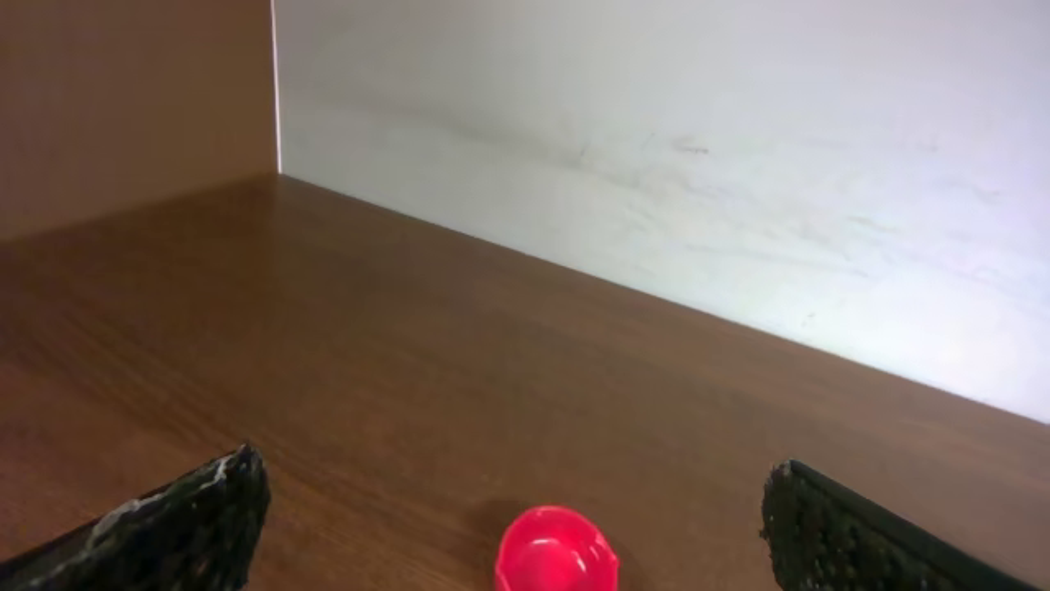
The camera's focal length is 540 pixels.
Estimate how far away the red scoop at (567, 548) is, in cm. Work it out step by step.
Physical size: about 5.7 cm
Edge pixels: (499, 548), (611, 548)
Size in pixels = 611 - 499 = 112 px
Depth = focal length * physical size / size in pixels = 540 * 5.7 / 112 = 27.5 cm
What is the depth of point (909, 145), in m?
0.496
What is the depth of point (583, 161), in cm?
59.9
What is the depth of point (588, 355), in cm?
48.2
